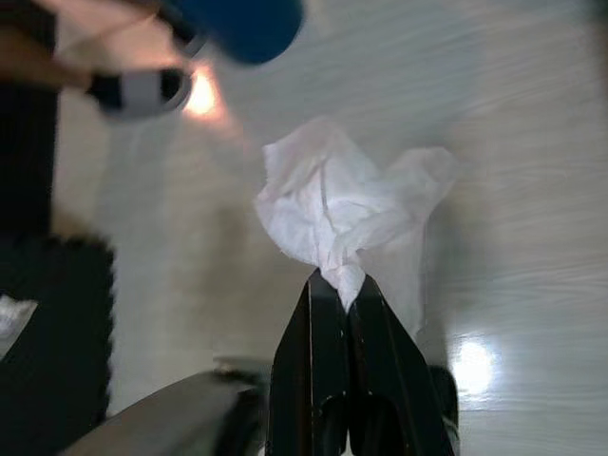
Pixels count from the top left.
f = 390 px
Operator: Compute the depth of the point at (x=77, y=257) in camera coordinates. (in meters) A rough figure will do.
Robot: 0.83 meters
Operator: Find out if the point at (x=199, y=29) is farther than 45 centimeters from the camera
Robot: yes
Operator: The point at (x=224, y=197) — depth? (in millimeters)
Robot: 816 millimeters
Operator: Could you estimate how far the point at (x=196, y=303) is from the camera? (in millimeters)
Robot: 801 millimeters
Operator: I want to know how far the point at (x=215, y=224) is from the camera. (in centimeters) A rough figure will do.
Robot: 81 centimeters
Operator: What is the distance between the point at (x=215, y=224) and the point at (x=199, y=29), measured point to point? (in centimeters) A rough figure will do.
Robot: 40 centimeters
